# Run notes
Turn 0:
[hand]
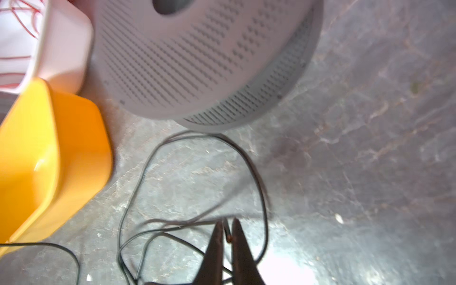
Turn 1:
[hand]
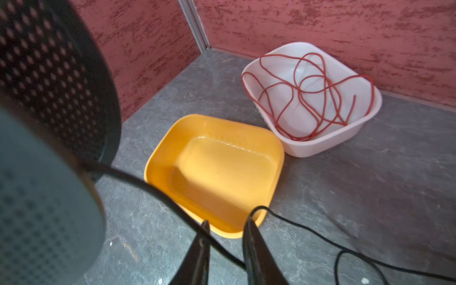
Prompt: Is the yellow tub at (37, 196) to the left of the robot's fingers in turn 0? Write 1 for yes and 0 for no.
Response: 1

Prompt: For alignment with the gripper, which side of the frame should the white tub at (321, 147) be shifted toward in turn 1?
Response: Left

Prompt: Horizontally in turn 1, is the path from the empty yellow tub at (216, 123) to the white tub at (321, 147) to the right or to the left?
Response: Right

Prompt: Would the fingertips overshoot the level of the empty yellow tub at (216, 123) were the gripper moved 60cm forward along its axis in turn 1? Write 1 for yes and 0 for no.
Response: 1

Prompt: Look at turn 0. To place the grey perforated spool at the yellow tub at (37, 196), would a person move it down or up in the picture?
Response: Down

